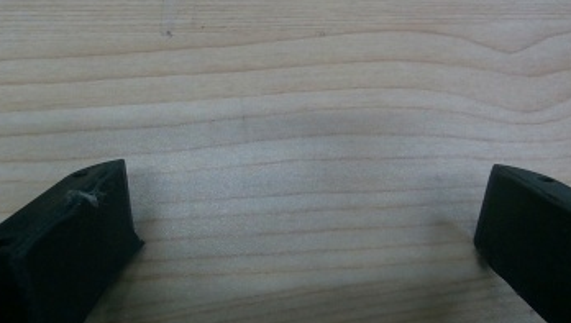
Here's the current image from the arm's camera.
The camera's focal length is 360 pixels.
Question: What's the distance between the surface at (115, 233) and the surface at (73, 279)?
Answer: 0.014 m

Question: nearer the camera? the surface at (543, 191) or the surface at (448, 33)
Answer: the surface at (543, 191)

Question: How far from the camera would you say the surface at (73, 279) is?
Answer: 0.064 m

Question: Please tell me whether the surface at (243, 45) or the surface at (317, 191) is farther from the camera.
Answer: the surface at (243, 45)

